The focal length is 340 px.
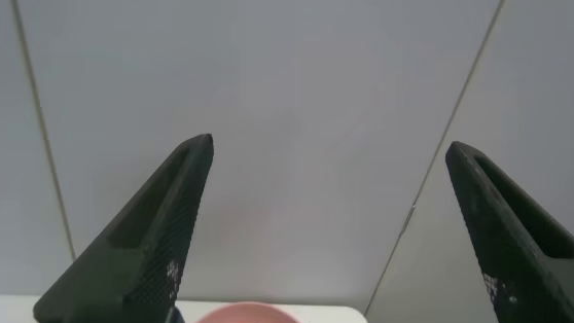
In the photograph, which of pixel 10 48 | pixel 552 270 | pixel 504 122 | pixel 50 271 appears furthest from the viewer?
pixel 50 271

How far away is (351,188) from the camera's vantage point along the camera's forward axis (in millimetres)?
384

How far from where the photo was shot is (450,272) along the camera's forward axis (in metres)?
0.47

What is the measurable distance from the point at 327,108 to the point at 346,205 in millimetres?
128

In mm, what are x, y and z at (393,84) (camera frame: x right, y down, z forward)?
(104, -75, 323)

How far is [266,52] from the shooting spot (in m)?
0.30

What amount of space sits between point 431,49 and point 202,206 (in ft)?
0.94

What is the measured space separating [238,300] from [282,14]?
1.222ft

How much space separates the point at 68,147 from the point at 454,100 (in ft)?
1.27

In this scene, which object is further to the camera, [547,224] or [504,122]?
[504,122]

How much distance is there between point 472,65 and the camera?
12.61 inches

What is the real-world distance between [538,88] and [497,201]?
1.105 ft

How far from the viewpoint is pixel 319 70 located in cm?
30.9

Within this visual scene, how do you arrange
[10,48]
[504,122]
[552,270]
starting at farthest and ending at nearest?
[504,122], [10,48], [552,270]

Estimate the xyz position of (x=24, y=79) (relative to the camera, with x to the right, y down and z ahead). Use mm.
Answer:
(-225, -70, 294)

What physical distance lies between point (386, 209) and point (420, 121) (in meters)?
0.12

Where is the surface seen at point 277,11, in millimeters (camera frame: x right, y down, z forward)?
(-8, -125, 279)

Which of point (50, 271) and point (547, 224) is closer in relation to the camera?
point (547, 224)

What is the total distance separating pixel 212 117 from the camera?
0.32 m

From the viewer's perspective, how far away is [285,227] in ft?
1.33

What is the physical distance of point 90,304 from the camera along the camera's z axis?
6.5 centimetres

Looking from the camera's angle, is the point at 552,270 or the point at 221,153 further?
the point at 221,153

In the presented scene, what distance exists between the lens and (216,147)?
1.116 feet
